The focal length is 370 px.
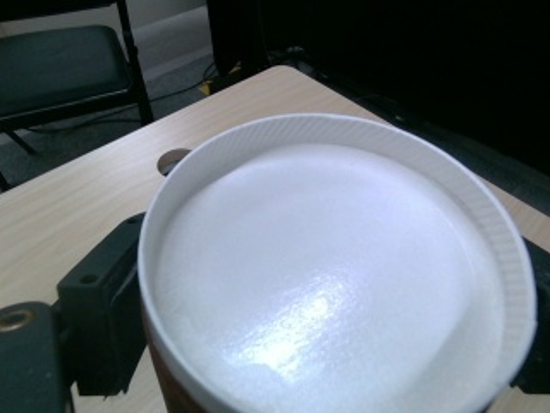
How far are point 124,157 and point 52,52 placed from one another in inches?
31.66

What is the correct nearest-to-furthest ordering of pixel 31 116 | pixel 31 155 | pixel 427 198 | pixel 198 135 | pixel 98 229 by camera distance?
pixel 427 198 → pixel 98 229 → pixel 198 135 → pixel 31 116 → pixel 31 155

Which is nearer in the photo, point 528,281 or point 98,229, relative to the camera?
point 528,281

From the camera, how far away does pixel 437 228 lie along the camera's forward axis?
88mm

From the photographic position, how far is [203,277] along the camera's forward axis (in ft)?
0.26

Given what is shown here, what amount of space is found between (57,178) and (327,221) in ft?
1.35

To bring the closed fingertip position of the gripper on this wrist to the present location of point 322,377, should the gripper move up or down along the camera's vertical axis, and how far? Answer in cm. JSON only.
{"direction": "down", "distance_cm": 2.3}

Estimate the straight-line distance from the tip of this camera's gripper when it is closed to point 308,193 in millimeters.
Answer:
21

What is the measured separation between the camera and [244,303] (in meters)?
0.08

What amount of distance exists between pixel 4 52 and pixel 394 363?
1284 millimetres

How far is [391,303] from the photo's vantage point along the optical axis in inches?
3.02

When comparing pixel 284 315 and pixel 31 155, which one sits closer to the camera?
pixel 284 315

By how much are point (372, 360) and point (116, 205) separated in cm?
37.1

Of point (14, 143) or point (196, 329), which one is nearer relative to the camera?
point (196, 329)

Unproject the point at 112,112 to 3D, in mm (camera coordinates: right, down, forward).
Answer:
(-694, -400, 1576)

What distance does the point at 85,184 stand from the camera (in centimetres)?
40.6

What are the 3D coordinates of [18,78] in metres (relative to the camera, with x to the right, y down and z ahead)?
(-0.657, -0.328, 0.934)

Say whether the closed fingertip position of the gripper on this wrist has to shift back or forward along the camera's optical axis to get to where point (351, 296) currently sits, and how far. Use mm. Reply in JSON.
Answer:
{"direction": "back", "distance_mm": 36}

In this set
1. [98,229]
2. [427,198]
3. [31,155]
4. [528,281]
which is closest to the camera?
[528,281]

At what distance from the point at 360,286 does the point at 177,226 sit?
4.3 cm

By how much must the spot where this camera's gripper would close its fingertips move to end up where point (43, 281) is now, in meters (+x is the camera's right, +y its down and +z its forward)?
(-0.217, 0.060, 0.218)

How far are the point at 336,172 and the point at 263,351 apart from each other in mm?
52

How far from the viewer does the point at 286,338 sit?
0.07 meters

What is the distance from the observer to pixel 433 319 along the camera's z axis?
0.243 ft

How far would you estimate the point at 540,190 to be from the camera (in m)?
1.26

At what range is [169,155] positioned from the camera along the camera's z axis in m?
0.44

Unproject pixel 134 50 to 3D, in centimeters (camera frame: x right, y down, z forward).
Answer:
(-36.8, -40.8, 96.8)
